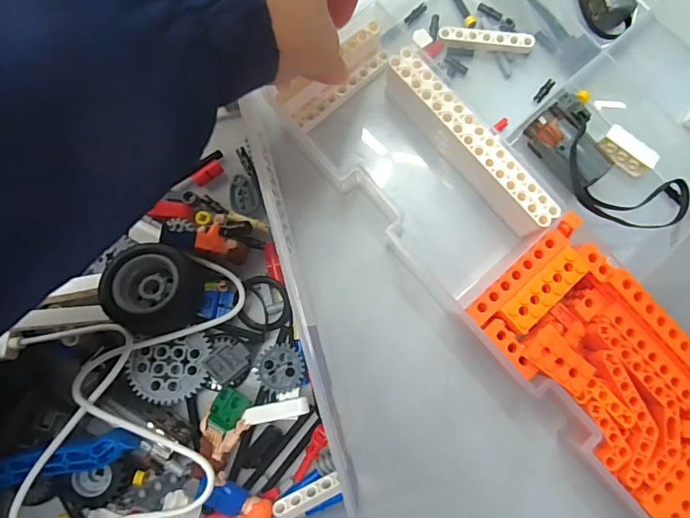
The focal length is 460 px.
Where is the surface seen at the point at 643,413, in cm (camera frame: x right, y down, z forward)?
(14.9, 7.7, 21.5)

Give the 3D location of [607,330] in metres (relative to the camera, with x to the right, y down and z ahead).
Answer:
(0.133, 0.036, 0.220)

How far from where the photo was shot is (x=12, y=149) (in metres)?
0.113

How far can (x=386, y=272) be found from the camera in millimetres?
254

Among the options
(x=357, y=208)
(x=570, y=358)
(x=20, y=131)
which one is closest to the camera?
(x=20, y=131)

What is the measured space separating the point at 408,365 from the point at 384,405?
2.5cm

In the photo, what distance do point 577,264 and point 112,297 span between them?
0.734 ft

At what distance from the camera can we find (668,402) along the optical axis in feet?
0.705

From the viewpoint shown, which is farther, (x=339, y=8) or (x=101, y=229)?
(x=339, y=8)

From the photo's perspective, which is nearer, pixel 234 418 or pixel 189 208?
pixel 234 418

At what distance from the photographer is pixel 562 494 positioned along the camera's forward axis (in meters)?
0.242

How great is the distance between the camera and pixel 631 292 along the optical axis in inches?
8.42

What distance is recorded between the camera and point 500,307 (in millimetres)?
220

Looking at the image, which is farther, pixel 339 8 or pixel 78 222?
pixel 339 8

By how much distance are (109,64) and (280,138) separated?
0.504 feet

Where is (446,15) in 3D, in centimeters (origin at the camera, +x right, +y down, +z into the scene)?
(6.2, -14.6, 27.0)

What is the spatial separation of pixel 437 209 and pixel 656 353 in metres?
0.136

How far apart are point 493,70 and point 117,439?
0.274m

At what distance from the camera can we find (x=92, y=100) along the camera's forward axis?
0.115 metres

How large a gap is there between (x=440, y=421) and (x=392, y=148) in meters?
0.157

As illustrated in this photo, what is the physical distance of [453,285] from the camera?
25.4cm

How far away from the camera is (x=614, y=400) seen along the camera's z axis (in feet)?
0.710

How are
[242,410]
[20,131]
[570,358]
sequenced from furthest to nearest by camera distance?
1. [242,410]
2. [570,358]
3. [20,131]
